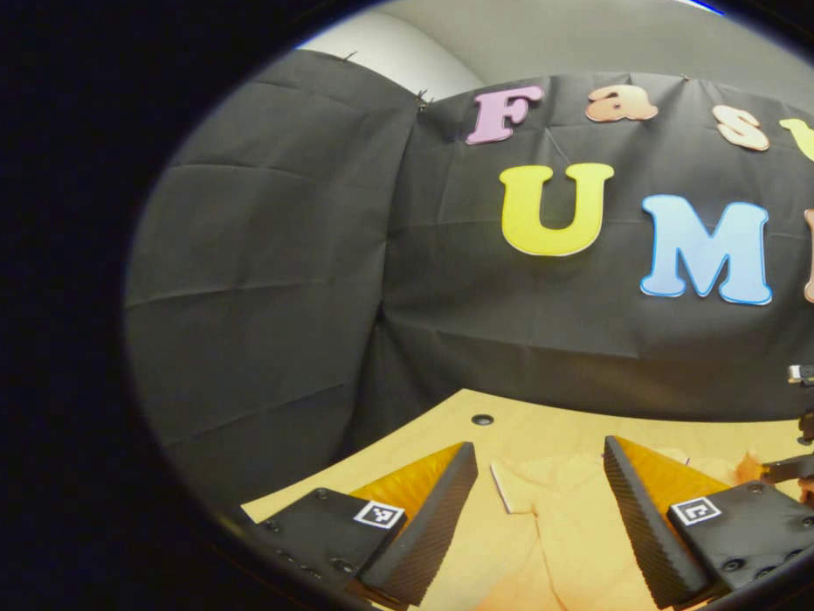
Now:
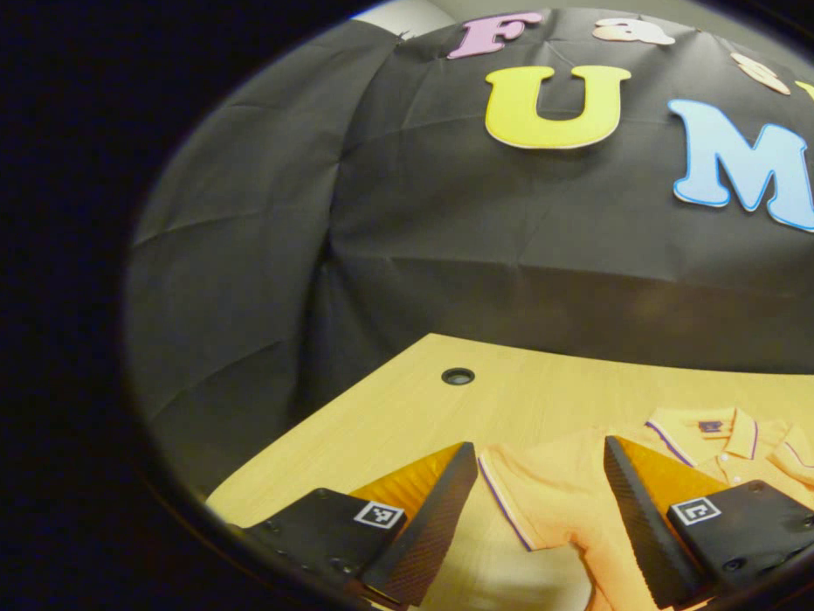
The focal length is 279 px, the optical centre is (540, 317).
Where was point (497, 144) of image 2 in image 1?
[512, 249]
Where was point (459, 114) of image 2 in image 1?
[482, 215]
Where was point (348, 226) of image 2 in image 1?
[398, 300]
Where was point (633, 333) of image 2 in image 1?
[608, 393]
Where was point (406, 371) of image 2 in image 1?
[443, 415]
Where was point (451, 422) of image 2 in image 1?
[476, 445]
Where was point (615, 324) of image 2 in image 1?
[595, 387]
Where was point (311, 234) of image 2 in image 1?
[368, 303]
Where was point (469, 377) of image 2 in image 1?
[490, 420]
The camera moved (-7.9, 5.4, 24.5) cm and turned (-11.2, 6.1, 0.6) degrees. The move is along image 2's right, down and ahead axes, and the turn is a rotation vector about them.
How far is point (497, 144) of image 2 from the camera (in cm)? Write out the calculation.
In image 1: (512, 249)
Lens distortion: too large to triangulate
Depth ≈ 51.2 cm
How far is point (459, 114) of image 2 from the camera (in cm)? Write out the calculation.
In image 1: (482, 215)
Lens distortion: too large to triangulate
Depth ≈ 49.9 cm
